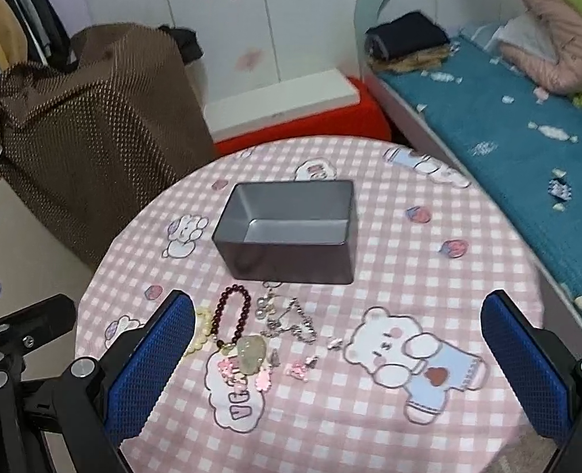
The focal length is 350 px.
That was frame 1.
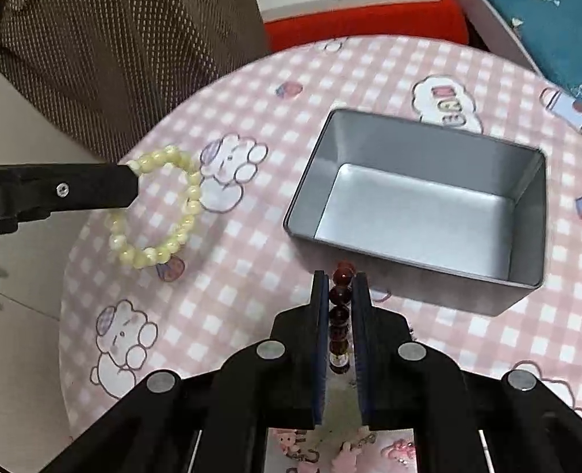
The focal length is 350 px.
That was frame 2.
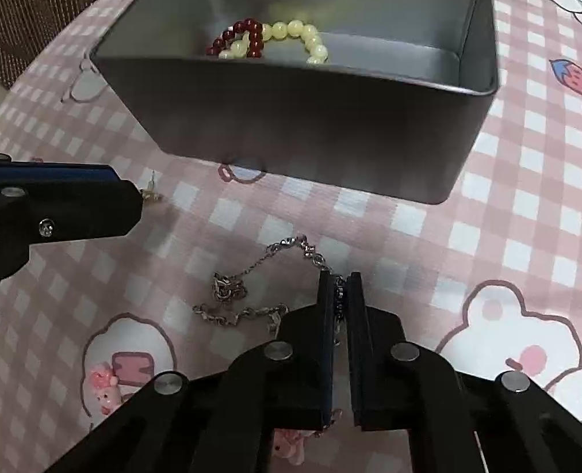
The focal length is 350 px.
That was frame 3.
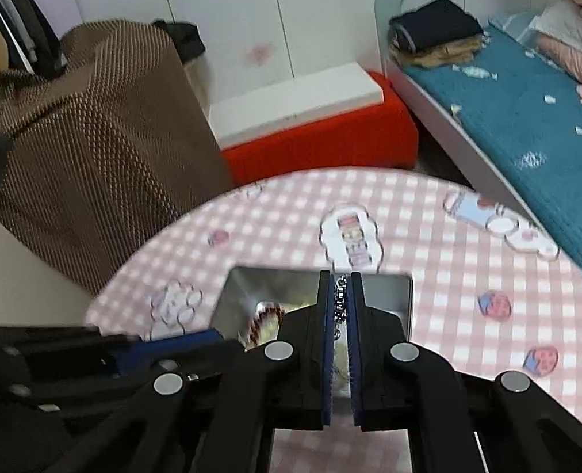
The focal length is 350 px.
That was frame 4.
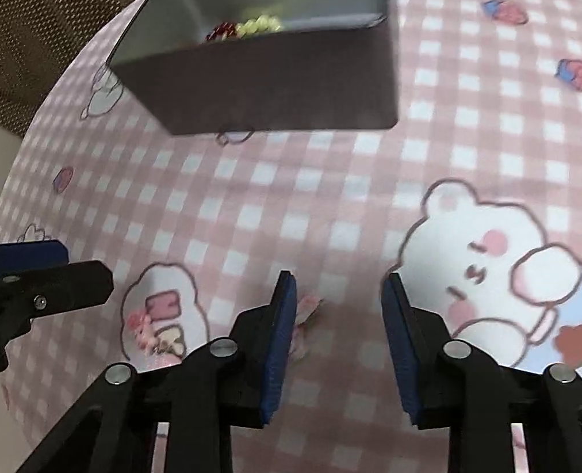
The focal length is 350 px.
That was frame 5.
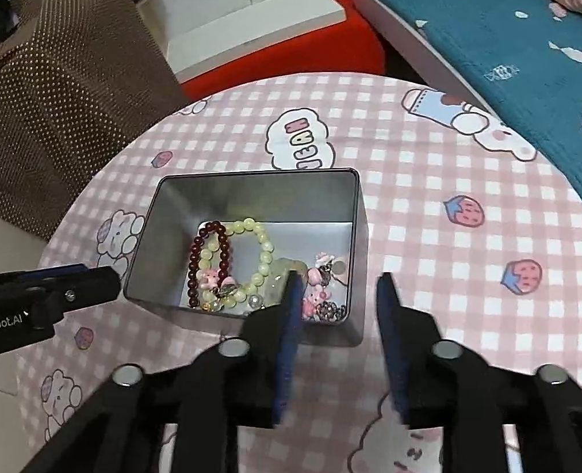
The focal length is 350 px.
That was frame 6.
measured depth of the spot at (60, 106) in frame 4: 22 inches
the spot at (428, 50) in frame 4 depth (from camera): 41 inches
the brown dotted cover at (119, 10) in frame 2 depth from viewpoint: 19 inches
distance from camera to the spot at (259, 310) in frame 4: 13 inches
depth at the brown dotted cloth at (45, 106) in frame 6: 21 inches
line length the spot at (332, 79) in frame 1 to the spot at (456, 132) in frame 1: 27 inches
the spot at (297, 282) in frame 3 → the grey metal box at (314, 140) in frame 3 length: 2 inches
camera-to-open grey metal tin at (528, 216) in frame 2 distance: 8 inches
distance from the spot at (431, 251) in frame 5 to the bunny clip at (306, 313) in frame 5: 2 inches
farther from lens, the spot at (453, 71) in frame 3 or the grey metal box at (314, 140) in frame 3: the spot at (453, 71) in frame 3
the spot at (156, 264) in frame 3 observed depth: 6 inches
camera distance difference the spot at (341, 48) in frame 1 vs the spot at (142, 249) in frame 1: 37 inches
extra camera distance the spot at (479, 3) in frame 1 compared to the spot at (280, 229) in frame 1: 33 inches
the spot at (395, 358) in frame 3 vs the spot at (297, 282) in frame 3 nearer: the spot at (395, 358) in frame 3
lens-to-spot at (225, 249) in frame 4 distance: 16 inches
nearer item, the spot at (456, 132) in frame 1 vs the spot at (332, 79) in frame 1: the spot at (456, 132) in frame 1
